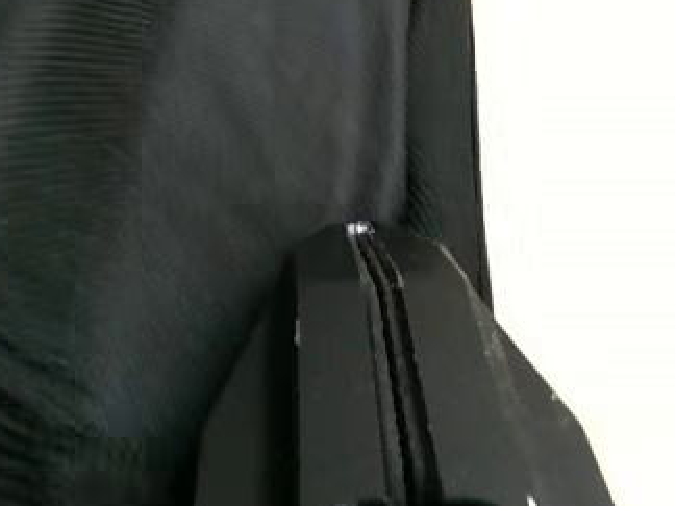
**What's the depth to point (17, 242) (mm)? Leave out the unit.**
73

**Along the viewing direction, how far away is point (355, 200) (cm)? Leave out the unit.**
10.3

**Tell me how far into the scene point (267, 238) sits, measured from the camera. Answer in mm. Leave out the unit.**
94

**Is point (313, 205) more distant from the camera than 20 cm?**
No.

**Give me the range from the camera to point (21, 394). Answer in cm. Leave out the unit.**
6.7

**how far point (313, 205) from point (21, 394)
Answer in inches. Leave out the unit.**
1.7

